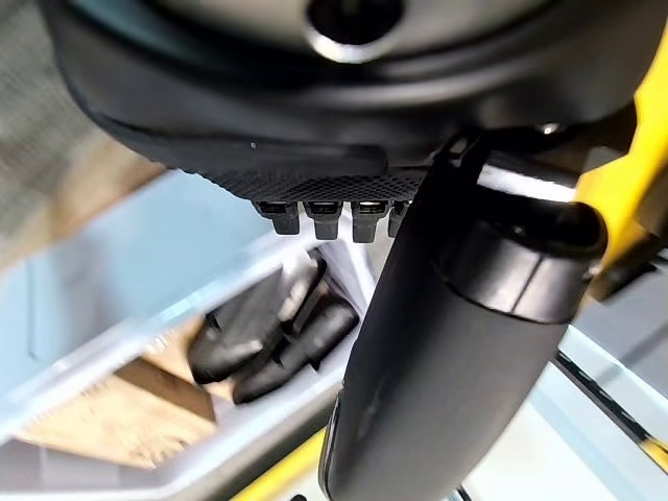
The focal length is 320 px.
pixel (279, 347) camera distance (centimetres)	55
sensor-to-pixel (187, 346) distance (centimetres)	46
deeper of pixel (398, 239) and pixel (94, 461)	pixel (94, 461)
